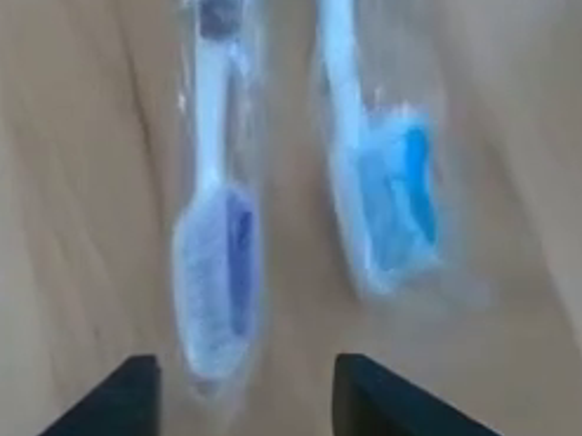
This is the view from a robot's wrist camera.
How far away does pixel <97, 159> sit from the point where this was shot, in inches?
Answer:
5.7 inches
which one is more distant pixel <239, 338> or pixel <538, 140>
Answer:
pixel <538, 140>
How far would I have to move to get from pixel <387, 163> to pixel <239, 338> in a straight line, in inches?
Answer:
1.6 inches
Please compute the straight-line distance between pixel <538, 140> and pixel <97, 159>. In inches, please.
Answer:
3.4 inches
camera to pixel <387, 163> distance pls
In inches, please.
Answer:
5.6 inches
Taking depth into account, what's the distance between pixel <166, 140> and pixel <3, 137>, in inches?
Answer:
1.2 inches
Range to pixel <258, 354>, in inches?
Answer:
5.4 inches
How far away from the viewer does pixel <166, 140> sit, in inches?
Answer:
5.8 inches
